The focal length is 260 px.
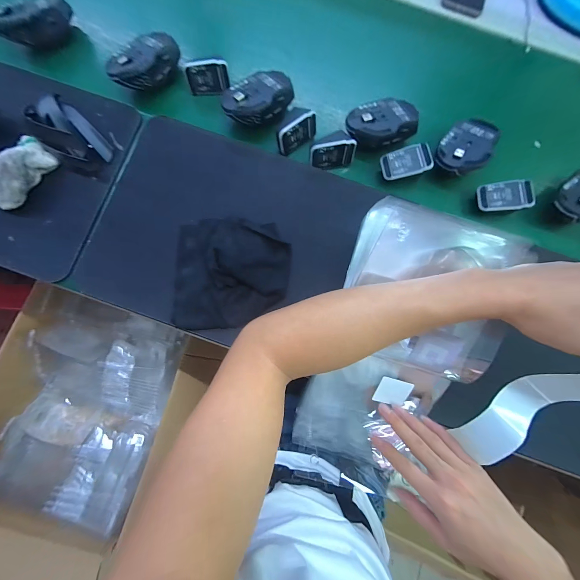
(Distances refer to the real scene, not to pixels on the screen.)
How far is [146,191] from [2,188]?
18.3 cm

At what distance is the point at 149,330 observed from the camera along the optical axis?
0.629 meters

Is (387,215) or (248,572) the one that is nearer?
(248,572)

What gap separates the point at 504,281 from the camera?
0.700 feet

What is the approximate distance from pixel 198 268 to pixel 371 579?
0.431 m

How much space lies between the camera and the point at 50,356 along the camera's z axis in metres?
0.609

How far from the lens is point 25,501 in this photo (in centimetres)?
59.8

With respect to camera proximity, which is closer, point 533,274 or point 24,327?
point 533,274

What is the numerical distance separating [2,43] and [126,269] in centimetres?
47.7

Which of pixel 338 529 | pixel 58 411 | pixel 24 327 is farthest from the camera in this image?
pixel 58 411

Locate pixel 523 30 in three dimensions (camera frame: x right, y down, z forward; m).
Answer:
(0.435, -0.485, 0.480)

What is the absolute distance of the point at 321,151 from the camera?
38.2 cm

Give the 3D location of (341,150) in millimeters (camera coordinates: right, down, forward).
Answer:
(77, -212, 389)

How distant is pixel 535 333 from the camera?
220mm

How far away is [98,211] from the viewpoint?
383 mm

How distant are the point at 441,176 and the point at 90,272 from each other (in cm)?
55.7

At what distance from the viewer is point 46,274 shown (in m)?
0.367

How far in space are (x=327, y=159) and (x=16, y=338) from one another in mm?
766

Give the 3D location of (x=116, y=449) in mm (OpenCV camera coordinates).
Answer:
(-401, 368, 585)

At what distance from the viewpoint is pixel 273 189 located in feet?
1.371

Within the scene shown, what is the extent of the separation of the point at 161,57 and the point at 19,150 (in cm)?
24.5

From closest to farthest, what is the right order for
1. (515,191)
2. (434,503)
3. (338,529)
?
(434,503) < (338,529) < (515,191)

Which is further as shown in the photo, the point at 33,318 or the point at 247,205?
the point at 33,318
